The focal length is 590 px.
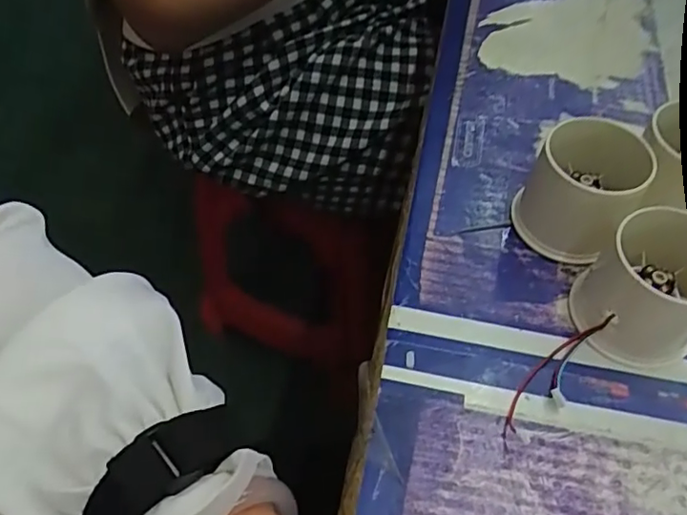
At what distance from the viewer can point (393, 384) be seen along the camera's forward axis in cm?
26.3

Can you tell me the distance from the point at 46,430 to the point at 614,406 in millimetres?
230

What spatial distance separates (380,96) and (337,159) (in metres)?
0.069

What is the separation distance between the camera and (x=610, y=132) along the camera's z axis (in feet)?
0.949

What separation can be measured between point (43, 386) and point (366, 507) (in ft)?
0.431

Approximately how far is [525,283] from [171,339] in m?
0.170

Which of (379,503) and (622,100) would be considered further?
(622,100)

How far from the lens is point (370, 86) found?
53.7cm

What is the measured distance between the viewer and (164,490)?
0.200 meters

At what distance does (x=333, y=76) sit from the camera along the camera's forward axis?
52.4 cm

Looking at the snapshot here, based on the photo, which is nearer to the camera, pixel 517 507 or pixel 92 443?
pixel 92 443

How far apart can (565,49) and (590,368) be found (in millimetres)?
258

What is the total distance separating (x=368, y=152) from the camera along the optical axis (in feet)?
1.794

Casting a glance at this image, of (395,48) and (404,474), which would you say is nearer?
(404,474)

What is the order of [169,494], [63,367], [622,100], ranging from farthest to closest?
1. [622,100]
2. [63,367]
3. [169,494]

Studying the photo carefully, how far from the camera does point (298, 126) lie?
540mm

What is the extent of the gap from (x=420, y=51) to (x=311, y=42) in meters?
0.100

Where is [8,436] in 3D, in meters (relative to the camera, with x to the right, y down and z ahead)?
(-0.120, 0.064, 0.212)

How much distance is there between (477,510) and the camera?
0.763 feet

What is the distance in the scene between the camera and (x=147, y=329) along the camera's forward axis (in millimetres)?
254

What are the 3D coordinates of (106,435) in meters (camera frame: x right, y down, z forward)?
(-0.085, 0.064, 0.212)

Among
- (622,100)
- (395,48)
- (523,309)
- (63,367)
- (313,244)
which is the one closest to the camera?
(63,367)

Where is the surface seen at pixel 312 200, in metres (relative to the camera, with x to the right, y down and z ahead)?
(-0.032, -0.059, 0.611)
